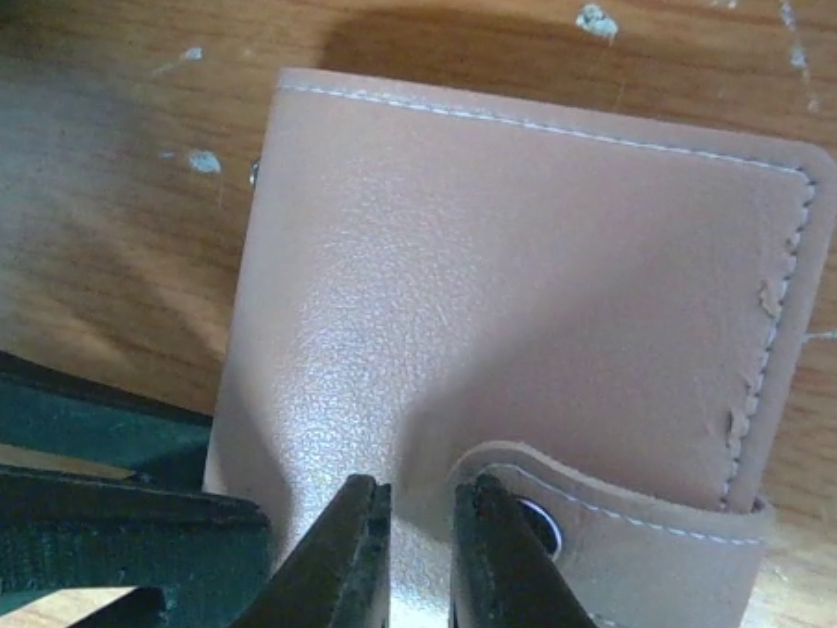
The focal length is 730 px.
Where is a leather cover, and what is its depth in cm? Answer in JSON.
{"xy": [554, 299], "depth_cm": 9.3}
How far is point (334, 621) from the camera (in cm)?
5.8
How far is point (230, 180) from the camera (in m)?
0.12
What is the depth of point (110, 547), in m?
0.09
